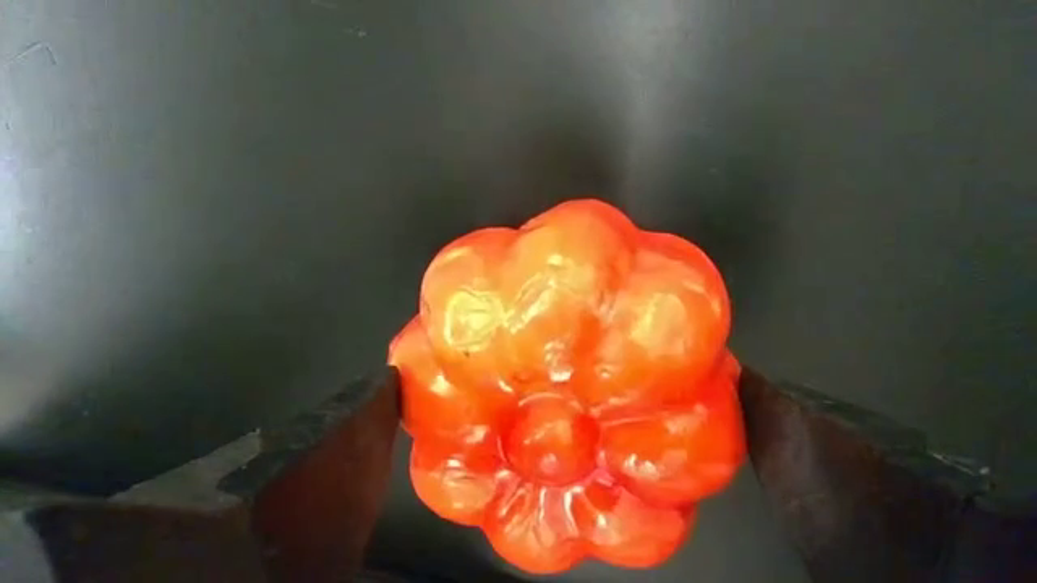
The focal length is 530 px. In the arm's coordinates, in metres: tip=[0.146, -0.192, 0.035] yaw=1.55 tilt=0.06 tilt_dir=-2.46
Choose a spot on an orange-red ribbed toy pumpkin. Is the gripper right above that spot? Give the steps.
Orange-red ribbed toy pumpkin: at (566, 389)
Where the gripper would land: (571, 387)
Gap right in the image: about -0.002 m
Gap up in the image: about 0.005 m
Image right, in the arm's axes = (cos(yaw), sin(yaw)) = (cos(1.55), sin(1.55)) = (0.021, 1.000)
Image up, in the arm's axes = (-sin(yaw), cos(yaw)) = (-1.000, 0.021)
Move = gap right * image right + gap up * image up = -0.002 * (0.021, 1.000) + 0.005 * (-1.000, 0.021) = (-0.005, -0.002) m
Goal = tip + move = (0.146, -0.192) + (-0.005, -0.002) = (0.141, -0.194) m
Length of the move = sqrt((-0.005)^2 + (-0.002)^2) = 0.005 m
Lined up (within 0.02 m)? 0.005 < 0.02, so yes
